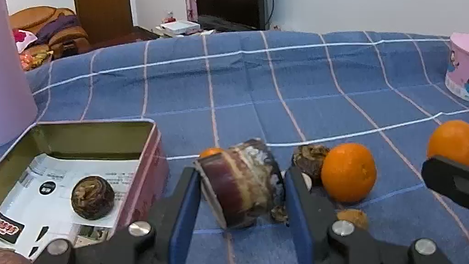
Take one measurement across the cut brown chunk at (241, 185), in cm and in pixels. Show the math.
Real size: about 3.4 cm
Opposite edges: (232, 146), (251, 223)
Apparent size = sqrt((251 - 232)^2 + (223 - 146)^2) = 79 px
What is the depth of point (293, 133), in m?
0.29
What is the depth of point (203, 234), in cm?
18.2
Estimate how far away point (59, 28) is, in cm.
275.7
